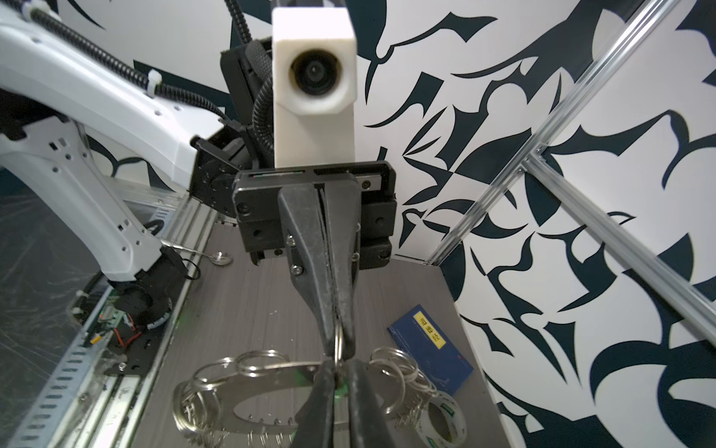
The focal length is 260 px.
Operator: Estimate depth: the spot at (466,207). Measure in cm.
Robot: 82.7 cm
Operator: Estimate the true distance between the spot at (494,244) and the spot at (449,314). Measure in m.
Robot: 0.229 m
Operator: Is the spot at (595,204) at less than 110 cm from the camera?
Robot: yes
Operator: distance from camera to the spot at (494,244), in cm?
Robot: 76.2 cm
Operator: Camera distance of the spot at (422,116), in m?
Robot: 0.619 m
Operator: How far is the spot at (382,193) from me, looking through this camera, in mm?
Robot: 175 mm
